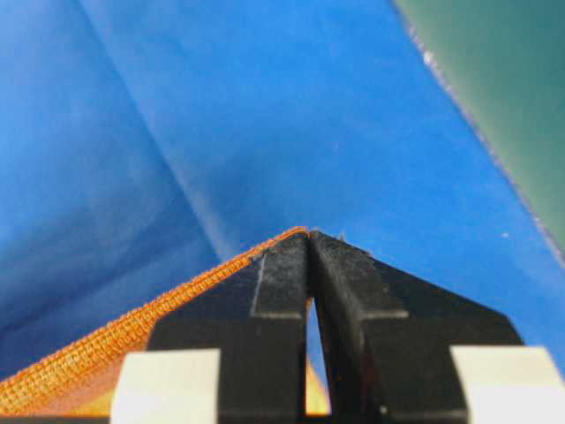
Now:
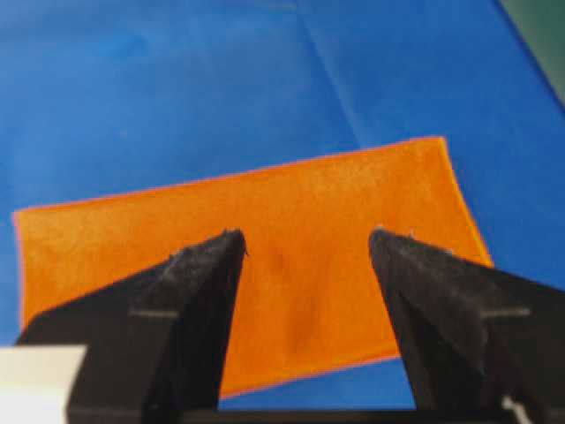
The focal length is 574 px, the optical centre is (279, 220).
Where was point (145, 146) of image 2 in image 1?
out of view
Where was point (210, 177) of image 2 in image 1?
out of view
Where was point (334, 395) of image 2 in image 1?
out of view
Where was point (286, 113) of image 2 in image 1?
out of view
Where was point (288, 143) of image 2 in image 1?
out of view
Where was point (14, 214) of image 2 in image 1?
out of view
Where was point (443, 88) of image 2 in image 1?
out of view
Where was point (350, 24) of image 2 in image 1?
out of view
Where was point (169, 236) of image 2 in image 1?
out of view
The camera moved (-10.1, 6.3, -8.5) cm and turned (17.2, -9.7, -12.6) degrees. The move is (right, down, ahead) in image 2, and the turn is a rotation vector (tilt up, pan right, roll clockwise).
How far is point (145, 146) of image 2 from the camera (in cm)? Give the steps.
Match in image 1: out of view, so can't triangulate
Depth ≈ 40.7 cm
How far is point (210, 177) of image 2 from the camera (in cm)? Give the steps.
Match in image 1: out of view, so can't triangulate
Depth ≈ 39.4 cm
